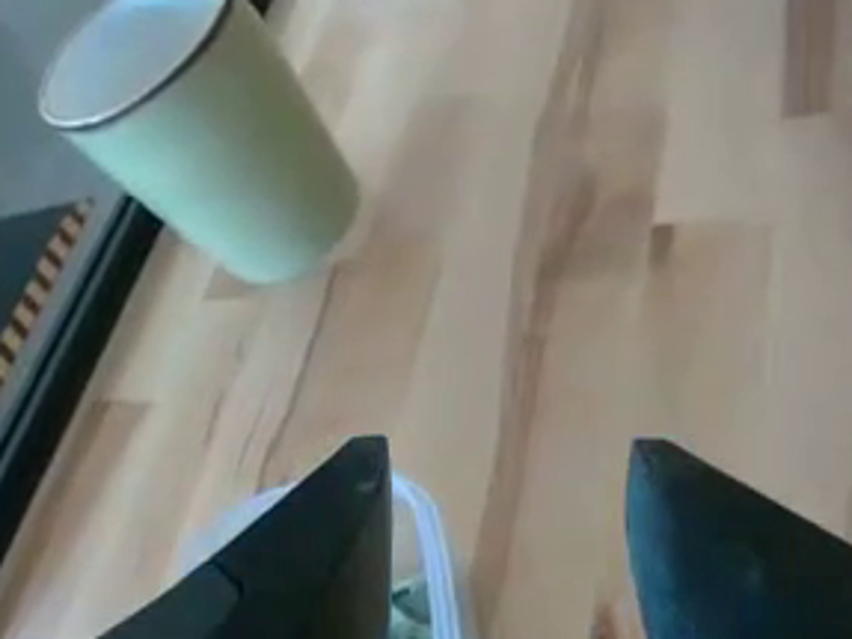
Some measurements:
I'd like to know the width of the taller beige cup. Measure in millimeters. Leave out the unit.
82
From the camera, how far is the taller beige cup (millimeters)? Leave out the unit.
360
Longest visible extent of the taller beige cup (millimeters)? Leave out the unit.
138
